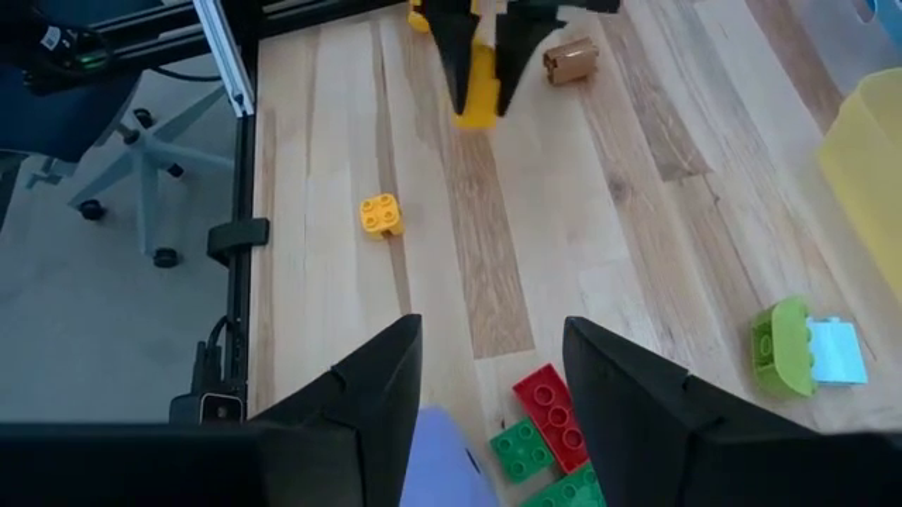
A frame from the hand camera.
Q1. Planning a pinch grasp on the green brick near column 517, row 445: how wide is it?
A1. 3.0 centimetres

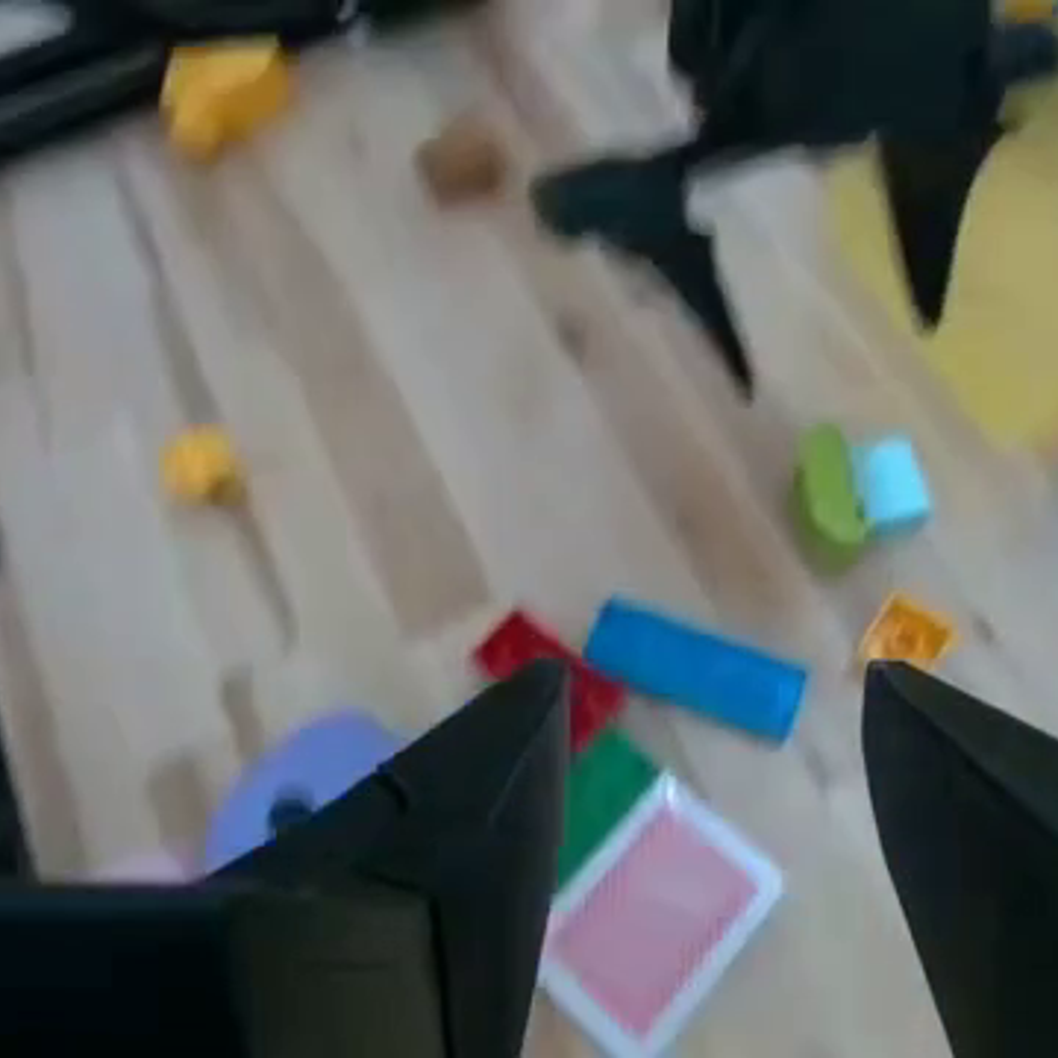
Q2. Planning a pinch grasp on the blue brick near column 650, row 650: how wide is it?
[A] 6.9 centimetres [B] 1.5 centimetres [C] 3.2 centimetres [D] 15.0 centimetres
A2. C

